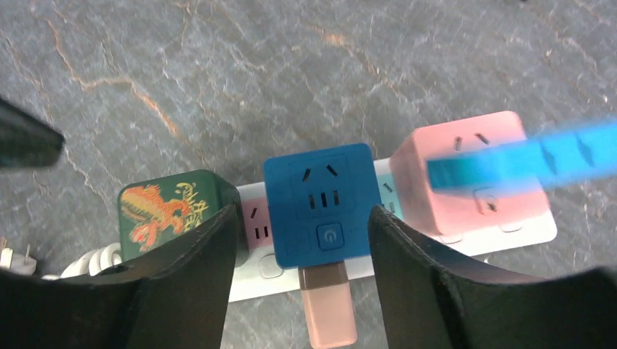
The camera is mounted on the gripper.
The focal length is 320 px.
**Question:** Does the green cube socket near column 168, row 203 fall inside the left half of the frame?
**Answer:** yes

**Question:** A vertical line sweeps across the photo from right to left. Which does it reach last, the green cube socket near column 168, row 203 or the orange USB socket near column 324, row 283?
**Answer:** the green cube socket

**Question:** Going from the bottom of the image toward the top, which do you get to later: the green cube socket near column 168, row 203 or the white power strip?
**Answer:** the green cube socket

**Question:** If you slide a card upward over the picture from the bottom, which of the plug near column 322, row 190 or the white power strip disappears sooner?
**Answer:** the white power strip

**Question:** Rotate this image 180 degrees: would the orange USB socket near column 324, row 283 then appear higher than the plug?
**Answer:** yes

